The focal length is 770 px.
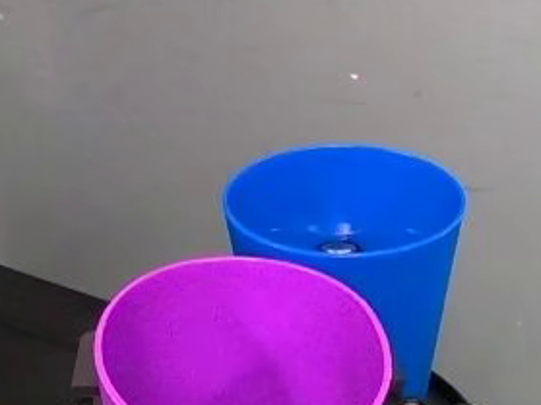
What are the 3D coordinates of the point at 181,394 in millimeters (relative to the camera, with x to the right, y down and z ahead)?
(-19, 40, 165)

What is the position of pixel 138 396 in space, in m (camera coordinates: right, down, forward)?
(-0.027, 0.039, 0.158)

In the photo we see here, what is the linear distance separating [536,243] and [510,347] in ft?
0.38

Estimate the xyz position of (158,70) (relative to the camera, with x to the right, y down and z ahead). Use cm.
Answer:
(-11.1, -13.0, 73.8)

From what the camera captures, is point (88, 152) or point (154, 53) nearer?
point (154, 53)

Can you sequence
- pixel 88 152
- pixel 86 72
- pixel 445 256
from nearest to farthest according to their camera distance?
1. pixel 445 256
2. pixel 86 72
3. pixel 88 152

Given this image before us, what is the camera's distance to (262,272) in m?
0.16

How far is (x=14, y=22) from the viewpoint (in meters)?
0.79

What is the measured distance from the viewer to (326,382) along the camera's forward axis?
162 mm

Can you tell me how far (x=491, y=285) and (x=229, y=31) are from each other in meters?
0.32

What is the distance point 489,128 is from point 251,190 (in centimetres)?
44.0

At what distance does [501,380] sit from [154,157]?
392 mm

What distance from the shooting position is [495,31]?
1.906 ft

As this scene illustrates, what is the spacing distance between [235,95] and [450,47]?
0.21m

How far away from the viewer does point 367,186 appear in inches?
9.35

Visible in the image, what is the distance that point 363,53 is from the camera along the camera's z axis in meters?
0.64

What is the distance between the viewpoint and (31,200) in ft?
3.04

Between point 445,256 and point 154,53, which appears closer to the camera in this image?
point 445,256

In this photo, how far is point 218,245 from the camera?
32.21 inches

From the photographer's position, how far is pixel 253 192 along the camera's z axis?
0.23 m

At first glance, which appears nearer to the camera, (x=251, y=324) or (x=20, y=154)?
(x=251, y=324)

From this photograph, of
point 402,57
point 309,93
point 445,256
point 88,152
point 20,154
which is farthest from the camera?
point 20,154

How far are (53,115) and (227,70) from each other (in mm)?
244
